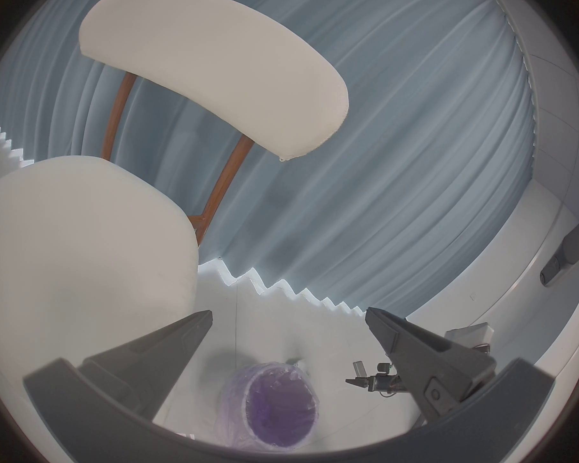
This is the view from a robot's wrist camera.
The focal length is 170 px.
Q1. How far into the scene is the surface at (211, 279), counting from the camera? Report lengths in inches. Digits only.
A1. 27.8

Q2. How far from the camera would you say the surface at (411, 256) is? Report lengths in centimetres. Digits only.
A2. 94.9

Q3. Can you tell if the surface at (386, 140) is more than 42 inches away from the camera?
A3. No

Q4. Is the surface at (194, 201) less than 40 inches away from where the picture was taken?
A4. Yes

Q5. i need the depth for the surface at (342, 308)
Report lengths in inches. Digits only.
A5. 48.8

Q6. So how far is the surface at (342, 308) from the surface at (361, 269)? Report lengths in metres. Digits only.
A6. 0.510

